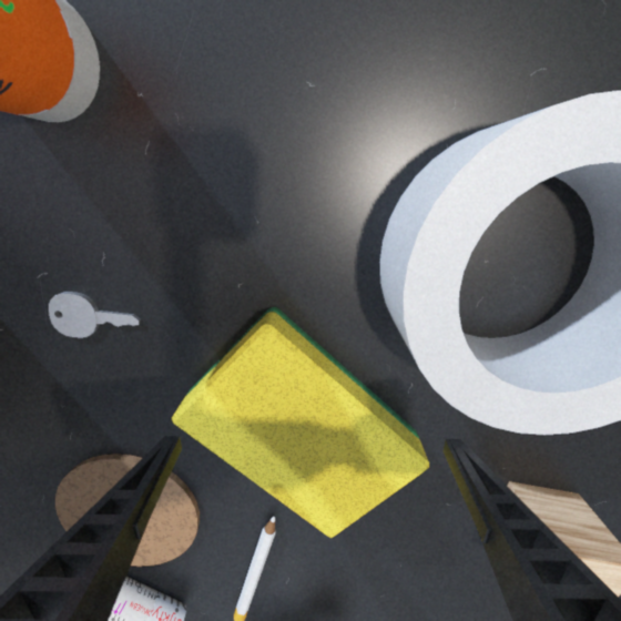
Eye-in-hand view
**Question:** the depth at the spot at pixel (532, 501)? Answer in a sentence.
**Answer:** It's 0.188m away.

**Question:** Work out how far the coaster at (164, 523) is from the camera's viewpoint. Answer in a sentence.
**Answer:** It's 0.212m away.

**Question:** Please determine how far apart the key at (83, 315) and the sponge at (302, 426) are. Answer in a sentence.
**Answer:** I'd say 0.117m.

**Question:** Report the point-to-point distance between the coaster at (164, 523) and the pencil at (255, 570). Answer in a sentence.
**Answer:** I'd say 0.063m.

**Question:** distance camera the pencil at (255, 570)
Tell me briefly.
**Answer:** 0.219m or so.

**Question:** Need the closer of the sponge at (302, 426) and the battery at (145, 604) to the camera. Answer in a sentence.
**Answer:** That would be the sponge.

**Question:** Determine the distance from the spot at pixel (253, 572) to the battery at (145, 604). Tell me briefly.
**Answer:** Approximately 0.071m.

